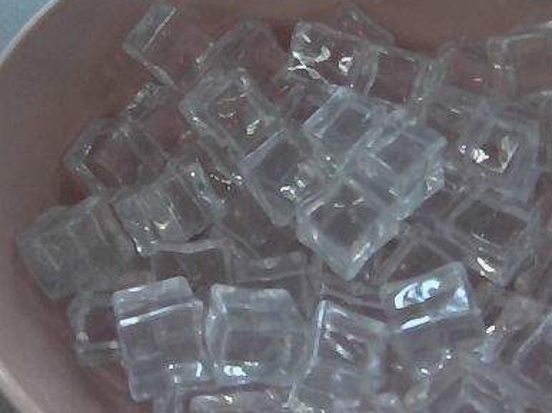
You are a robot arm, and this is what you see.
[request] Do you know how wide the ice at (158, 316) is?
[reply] I'd estimate 23 mm.
